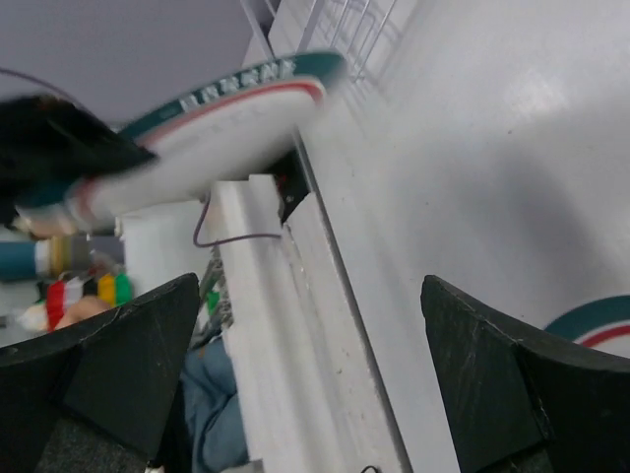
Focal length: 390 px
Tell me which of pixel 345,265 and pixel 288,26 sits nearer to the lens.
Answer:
Pixel 345,265.
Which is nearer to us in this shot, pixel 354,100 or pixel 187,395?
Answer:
Pixel 354,100.
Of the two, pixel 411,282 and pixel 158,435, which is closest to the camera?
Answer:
Pixel 158,435.
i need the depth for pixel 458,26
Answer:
Approx. 0.355 metres.
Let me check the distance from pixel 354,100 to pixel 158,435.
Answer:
Approx. 0.461 metres.
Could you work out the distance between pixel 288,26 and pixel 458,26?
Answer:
Approx. 0.388 metres.
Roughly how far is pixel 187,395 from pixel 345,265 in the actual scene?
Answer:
Approx. 0.838 metres.
